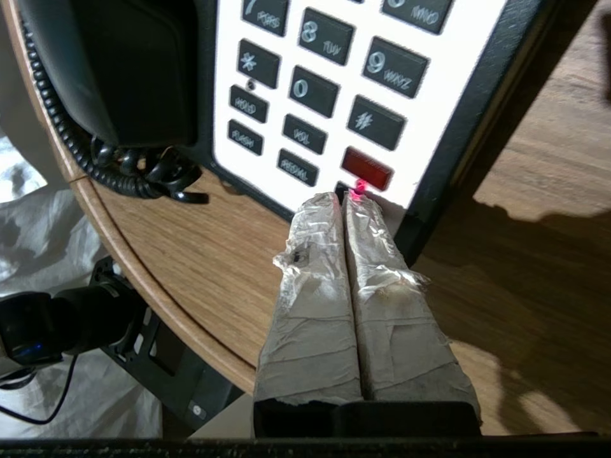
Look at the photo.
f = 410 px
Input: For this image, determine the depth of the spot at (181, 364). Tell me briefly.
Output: Depth: 528 millimeters.
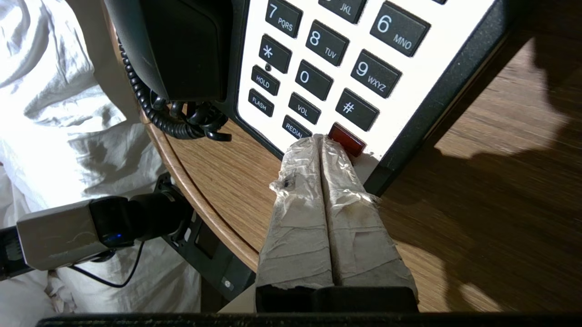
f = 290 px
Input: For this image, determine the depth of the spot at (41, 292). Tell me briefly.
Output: Depth: 1092 millimeters.
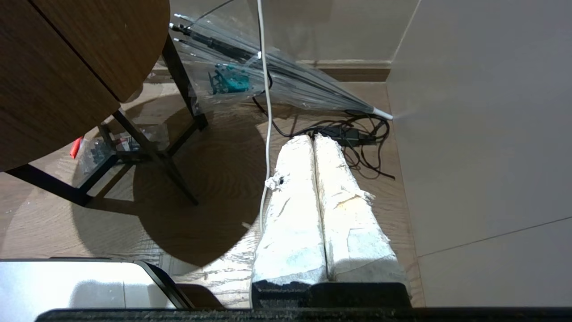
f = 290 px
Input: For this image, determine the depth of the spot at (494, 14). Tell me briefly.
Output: Depth: 382 millimeters.
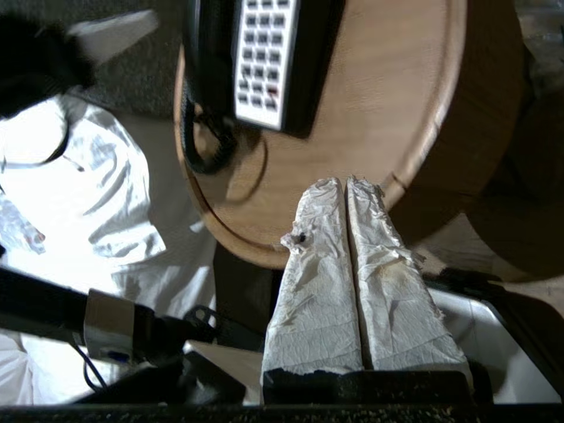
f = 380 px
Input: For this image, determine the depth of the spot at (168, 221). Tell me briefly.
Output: Depth: 854 millimeters.
